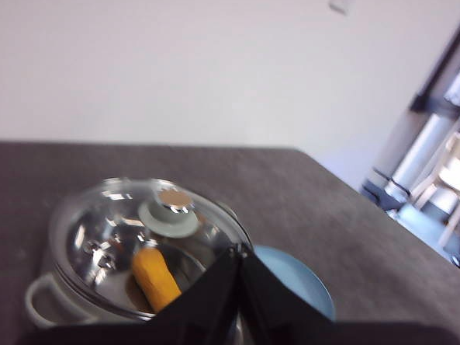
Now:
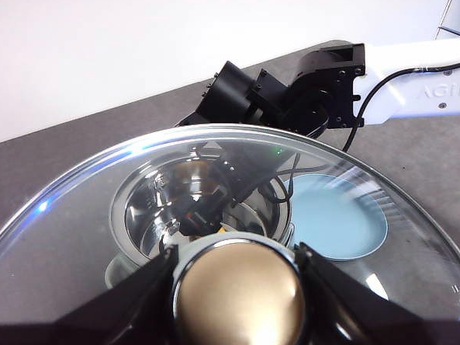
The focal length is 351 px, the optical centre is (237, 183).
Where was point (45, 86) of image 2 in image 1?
[9, 92]
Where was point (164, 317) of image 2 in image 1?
on the gripper
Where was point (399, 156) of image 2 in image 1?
[344, 256]
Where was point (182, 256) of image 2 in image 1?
moved
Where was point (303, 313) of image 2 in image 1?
on the gripper
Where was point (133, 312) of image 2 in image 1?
on the gripper
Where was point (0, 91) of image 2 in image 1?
out of view
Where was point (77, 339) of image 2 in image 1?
on the gripper
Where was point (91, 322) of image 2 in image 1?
on the gripper
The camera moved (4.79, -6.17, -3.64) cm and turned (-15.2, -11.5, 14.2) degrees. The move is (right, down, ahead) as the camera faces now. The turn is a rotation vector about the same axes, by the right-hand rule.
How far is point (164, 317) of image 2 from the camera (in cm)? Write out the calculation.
Same point in image 1: it moves with the camera, so can't triangulate
Estimated depth ≈ 10.9 cm
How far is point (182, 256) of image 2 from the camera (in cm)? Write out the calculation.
Same point in image 1: it moved, so can't triangulate
Estimated depth ≈ 11.3 cm
